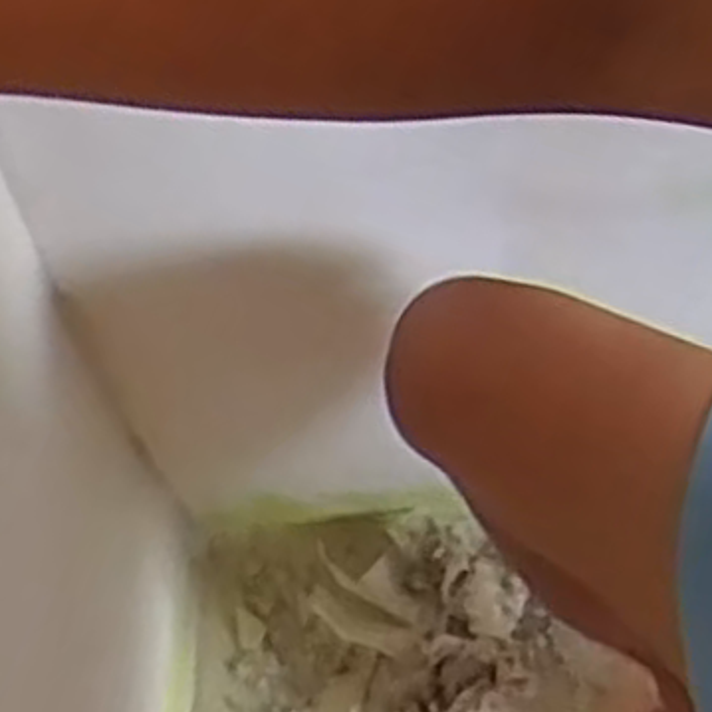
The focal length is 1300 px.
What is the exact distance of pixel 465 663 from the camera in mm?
1059

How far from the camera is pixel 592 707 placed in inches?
44.23

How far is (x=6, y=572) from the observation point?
682mm

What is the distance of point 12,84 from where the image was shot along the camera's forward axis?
29.8cm

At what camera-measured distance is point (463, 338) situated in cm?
65.3

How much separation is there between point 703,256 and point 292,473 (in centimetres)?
44.2

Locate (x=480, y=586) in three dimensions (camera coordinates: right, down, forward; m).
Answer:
(0.105, 0.190, 1.134)

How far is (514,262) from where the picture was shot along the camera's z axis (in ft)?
2.62

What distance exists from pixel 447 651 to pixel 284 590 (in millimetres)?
162

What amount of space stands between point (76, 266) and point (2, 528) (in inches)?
6.83

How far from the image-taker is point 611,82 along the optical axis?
32.3 centimetres

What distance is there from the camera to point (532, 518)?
0.68 metres

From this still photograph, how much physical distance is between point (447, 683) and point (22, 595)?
44.9 centimetres

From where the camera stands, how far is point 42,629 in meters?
0.74

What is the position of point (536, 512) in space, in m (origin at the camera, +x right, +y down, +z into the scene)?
(0.091, 0.077, 0.676)

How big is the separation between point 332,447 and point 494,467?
40.5 cm

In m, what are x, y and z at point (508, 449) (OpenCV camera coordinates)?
(0.076, 0.045, 0.663)
